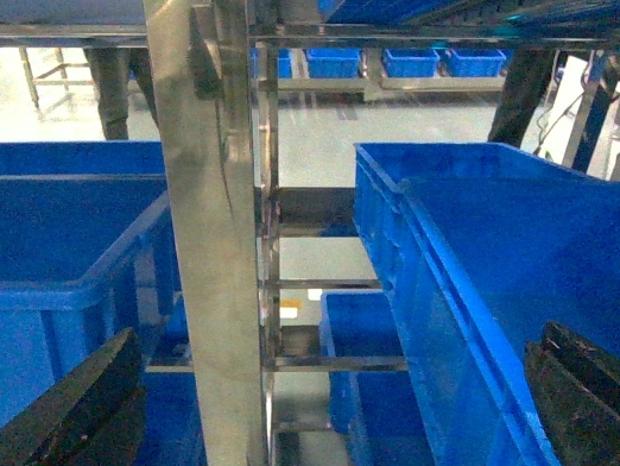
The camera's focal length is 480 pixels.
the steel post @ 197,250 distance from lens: 22 cm
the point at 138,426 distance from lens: 11 cm
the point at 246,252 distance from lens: 22 cm
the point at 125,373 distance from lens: 9 cm
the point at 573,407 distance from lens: 9 cm
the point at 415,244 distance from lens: 52 cm
